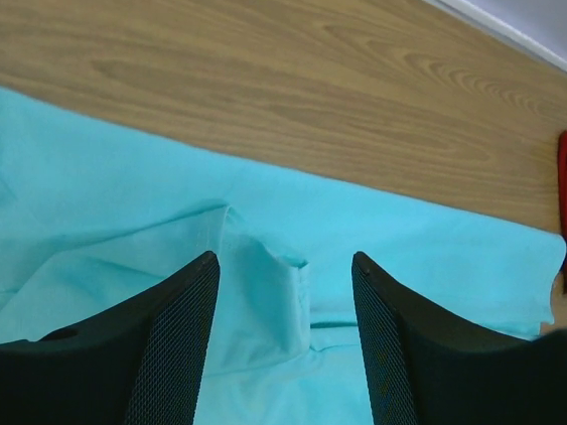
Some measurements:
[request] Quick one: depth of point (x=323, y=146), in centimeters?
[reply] 31.0 cm.
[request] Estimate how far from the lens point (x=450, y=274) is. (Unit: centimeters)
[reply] 38.1 cm.
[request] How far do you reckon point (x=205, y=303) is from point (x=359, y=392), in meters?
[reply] 0.244 m.
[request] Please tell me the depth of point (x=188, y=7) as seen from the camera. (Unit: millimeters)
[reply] 257 mm.
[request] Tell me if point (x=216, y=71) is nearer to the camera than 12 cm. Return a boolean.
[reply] False
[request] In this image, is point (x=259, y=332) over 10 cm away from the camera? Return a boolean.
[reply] True
